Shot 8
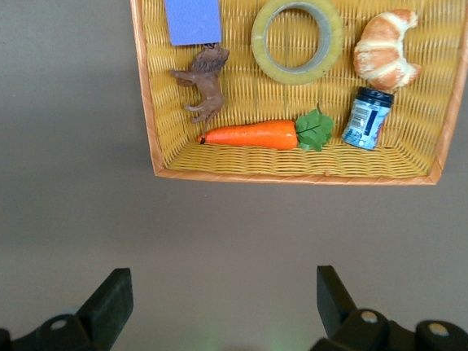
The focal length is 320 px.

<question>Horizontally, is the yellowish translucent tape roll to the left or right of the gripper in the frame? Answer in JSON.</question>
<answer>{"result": "right"}</answer>
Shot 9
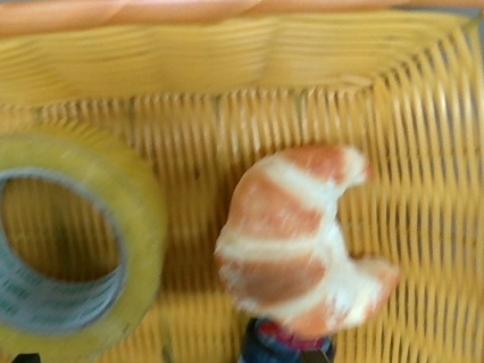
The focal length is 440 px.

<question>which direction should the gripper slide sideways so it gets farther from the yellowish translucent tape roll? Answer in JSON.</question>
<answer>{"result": "right"}</answer>
